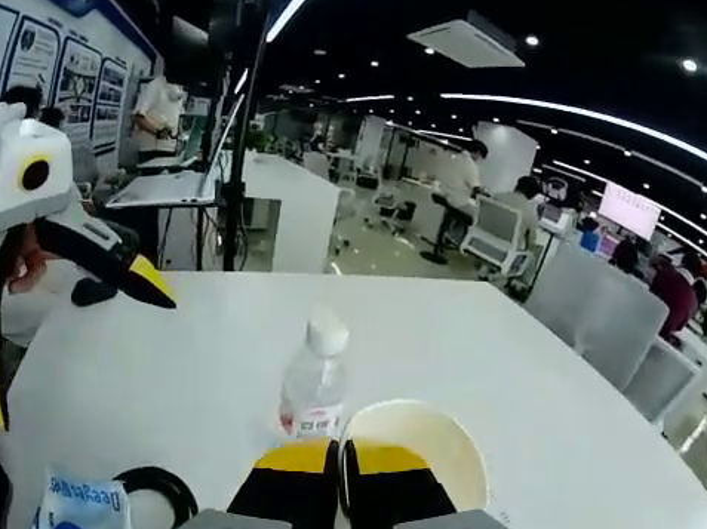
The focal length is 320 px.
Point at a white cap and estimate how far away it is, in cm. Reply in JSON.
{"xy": [326, 337], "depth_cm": 28.9}
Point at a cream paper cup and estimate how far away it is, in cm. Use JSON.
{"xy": [415, 426], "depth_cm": 13.9}
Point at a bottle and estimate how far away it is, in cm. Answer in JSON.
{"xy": [313, 383], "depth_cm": 29.3}
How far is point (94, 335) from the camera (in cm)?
44.3
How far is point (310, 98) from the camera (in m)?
5.00
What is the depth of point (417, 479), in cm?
8.2
